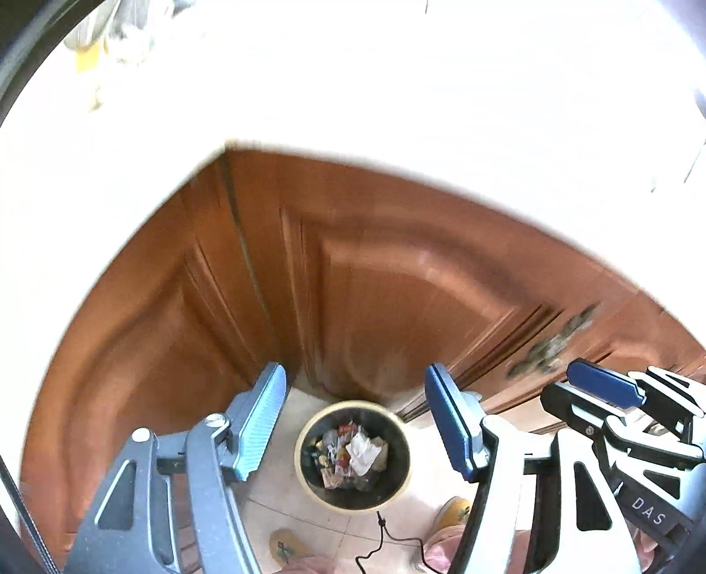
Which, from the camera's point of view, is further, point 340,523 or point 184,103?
point 340,523

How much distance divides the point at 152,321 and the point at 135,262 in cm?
5.2

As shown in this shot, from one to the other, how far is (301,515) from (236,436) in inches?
26.89

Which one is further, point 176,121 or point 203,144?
point 203,144

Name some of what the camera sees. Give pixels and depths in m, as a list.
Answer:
- pale tiled floor (287,499): 0.538 m

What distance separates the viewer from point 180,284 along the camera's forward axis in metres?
0.172

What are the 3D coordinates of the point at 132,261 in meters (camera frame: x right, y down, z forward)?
(-0.122, -0.021, 0.114)

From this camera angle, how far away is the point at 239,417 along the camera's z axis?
0.262 ft

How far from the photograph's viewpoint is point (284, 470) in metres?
0.577

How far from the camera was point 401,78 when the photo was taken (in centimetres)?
11.0

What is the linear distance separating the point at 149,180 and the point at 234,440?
0.405 ft

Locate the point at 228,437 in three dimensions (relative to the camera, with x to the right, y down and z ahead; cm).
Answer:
(-3.7, 4.2, 7.0)

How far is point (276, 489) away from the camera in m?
0.548

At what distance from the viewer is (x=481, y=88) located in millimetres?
101

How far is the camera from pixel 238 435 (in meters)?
0.070

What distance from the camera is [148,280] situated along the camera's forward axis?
0.135m

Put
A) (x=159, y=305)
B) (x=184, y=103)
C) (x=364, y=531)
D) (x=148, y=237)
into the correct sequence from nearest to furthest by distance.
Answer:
(x=184, y=103), (x=148, y=237), (x=159, y=305), (x=364, y=531)

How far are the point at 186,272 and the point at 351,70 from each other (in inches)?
6.87
